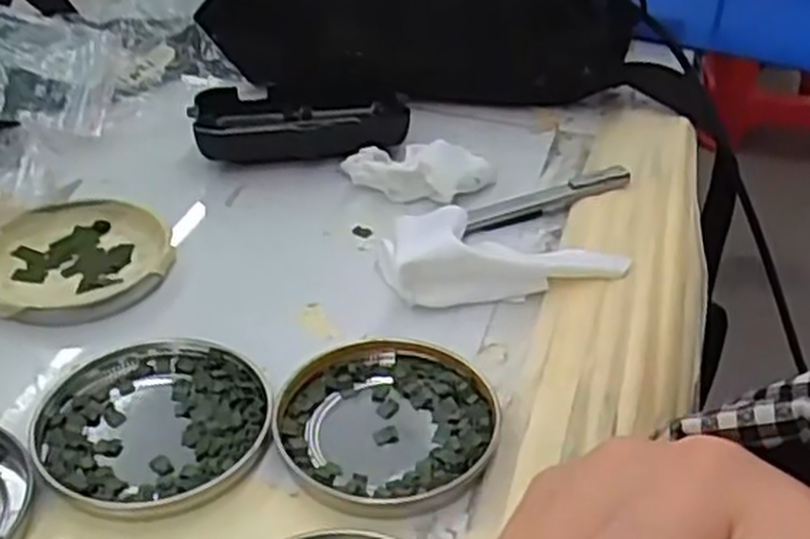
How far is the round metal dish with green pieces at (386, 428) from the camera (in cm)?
31.9
